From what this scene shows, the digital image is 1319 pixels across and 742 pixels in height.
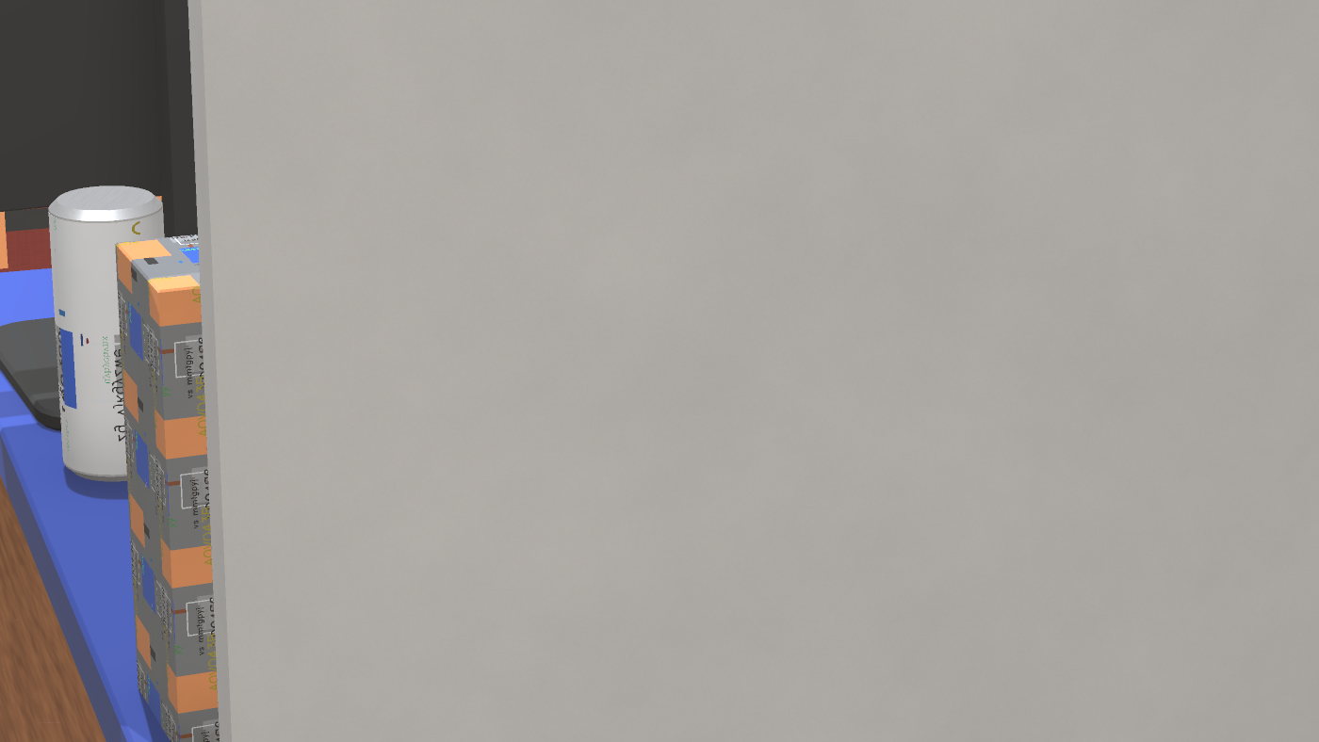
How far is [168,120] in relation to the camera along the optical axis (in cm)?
153.5

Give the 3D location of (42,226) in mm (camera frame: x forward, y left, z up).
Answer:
(4058, 828, 194)

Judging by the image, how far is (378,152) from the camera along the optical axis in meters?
0.843

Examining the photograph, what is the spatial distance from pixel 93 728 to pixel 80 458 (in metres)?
1.427

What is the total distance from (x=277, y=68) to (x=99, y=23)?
732 millimetres

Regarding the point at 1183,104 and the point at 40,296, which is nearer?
the point at 1183,104

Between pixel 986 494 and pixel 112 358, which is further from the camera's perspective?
pixel 112 358

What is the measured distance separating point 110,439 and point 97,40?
0.226m

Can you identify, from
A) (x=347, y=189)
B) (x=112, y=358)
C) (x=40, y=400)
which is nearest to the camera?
(x=347, y=189)

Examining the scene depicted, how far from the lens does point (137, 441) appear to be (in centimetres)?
116.1

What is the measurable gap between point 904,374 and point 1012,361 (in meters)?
0.036

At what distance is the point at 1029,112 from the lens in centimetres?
90.7

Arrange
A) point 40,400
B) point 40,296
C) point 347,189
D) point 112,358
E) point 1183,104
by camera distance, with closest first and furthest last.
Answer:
point 347,189 → point 1183,104 → point 112,358 → point 40,400 → point 40,296

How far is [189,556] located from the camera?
3.712 ft

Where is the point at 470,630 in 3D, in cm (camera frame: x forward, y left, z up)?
(89.7, 5.6, -7.7)

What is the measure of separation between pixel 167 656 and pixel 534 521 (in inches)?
12.17

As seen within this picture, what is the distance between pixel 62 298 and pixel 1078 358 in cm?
63.1

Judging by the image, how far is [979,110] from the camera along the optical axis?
0.901 meters

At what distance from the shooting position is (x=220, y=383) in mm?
848

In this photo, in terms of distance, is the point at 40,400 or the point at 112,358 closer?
the point at 112,358

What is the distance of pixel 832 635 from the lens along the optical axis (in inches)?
36.98

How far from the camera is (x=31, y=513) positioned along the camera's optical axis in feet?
4.634

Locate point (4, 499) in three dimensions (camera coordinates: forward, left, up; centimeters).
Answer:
(337.8, 73.3, -14.4)
